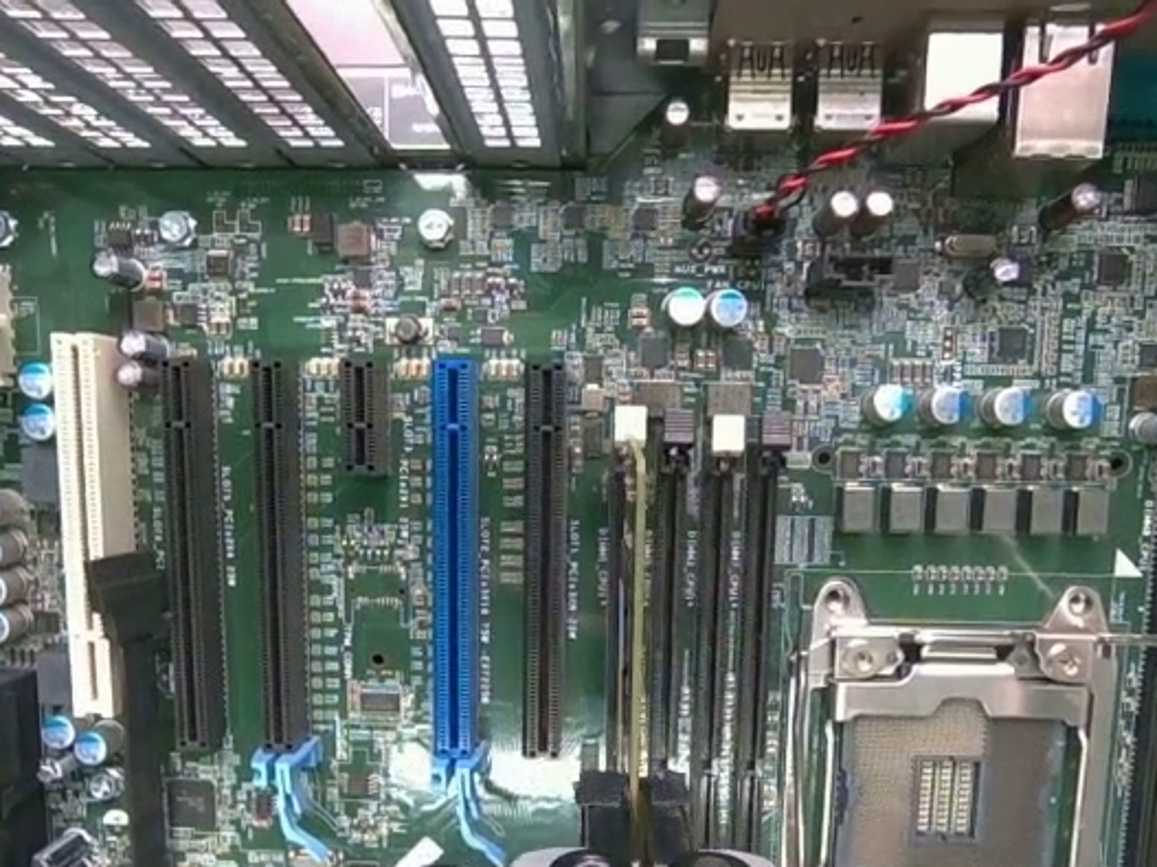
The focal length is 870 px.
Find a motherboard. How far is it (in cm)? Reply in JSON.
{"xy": [523, 481], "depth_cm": 20.2}
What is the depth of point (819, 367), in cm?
19.6
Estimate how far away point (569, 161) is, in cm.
18.9
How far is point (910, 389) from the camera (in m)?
0.196
